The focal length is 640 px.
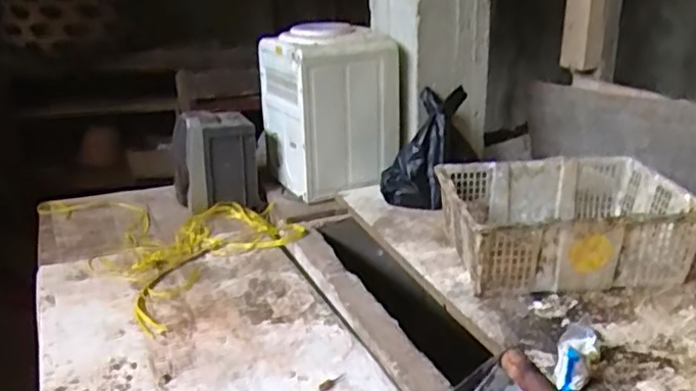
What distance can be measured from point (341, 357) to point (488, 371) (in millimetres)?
604

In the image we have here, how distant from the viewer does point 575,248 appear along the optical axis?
48.22 inches

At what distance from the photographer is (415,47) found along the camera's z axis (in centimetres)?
178.5

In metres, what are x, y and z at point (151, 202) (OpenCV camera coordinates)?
(-0.586, 0.021, 1.896)

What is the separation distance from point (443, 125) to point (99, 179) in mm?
1740

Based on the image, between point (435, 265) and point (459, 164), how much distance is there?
253mm

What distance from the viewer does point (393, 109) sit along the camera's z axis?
178.1cm

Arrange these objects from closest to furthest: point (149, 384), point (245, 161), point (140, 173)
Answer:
point (149, 384) → point (245, 161) → point (140, 173)

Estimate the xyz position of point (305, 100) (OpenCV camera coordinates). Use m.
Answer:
(-0.109, -0.244, 1.643)

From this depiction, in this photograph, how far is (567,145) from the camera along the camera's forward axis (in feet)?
6.209

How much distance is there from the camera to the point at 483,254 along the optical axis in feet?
3.870

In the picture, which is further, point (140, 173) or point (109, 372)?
point (140, 173)

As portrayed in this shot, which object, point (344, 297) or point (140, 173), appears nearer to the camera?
point (344, 297)

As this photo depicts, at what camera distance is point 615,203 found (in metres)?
1.514

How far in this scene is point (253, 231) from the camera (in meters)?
1.652

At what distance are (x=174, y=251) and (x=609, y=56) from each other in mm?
1366

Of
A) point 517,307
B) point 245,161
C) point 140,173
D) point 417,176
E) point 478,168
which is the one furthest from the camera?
point 140,173

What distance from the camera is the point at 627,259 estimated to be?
122.7cm

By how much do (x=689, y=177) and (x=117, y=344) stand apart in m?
1.377

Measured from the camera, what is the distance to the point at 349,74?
1664mm

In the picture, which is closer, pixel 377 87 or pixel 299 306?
pixel 299 306

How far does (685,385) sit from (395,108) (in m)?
1.036

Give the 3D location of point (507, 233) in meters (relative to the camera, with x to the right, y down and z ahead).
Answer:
(0.293, 0.069, 1.171)
